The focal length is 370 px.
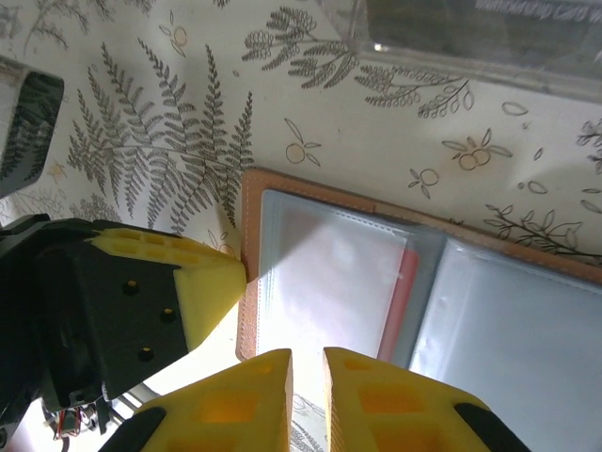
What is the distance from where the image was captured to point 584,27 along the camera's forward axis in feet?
0.29

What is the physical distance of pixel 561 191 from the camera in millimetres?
103

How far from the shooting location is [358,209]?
0.13m

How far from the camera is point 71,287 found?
12.7 cm

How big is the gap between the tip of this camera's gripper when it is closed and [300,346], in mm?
69

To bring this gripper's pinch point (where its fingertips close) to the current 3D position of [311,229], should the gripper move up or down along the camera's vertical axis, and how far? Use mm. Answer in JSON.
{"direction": "up", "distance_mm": 34}

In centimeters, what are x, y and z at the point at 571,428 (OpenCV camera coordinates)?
(8.3, 6.3, 11.3)

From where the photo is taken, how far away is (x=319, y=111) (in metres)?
0.13

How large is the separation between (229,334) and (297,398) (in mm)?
50

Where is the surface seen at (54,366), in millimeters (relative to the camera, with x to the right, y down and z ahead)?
(-92, 52, 134)

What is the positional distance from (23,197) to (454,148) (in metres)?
0.32

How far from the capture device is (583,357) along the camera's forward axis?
0.343ft

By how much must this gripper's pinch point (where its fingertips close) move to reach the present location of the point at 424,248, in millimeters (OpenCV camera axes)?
(38, -28, 25)

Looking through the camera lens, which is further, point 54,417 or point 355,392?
point 54,417

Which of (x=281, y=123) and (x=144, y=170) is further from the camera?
(x=144, y=170)

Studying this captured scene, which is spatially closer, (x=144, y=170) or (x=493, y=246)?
(x=493, y=246)

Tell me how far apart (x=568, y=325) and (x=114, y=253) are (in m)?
0.15

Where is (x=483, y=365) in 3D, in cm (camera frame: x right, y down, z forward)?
(5.9, 4.6, 12.0)

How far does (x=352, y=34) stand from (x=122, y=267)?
111mm

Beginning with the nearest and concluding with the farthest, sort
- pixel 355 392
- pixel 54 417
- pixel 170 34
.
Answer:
pixel 355 392
pixel 170 34
pixel 54 417

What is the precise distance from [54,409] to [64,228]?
0.224ft

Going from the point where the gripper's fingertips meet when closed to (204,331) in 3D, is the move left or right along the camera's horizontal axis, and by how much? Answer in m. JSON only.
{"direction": "left", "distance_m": 0.041}

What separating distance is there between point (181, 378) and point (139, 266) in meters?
0.15

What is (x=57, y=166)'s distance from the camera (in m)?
0.24

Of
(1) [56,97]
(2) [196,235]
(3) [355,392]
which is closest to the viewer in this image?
(3) [355,392]

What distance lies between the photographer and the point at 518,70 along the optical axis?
0.325ft

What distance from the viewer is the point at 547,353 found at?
109mm
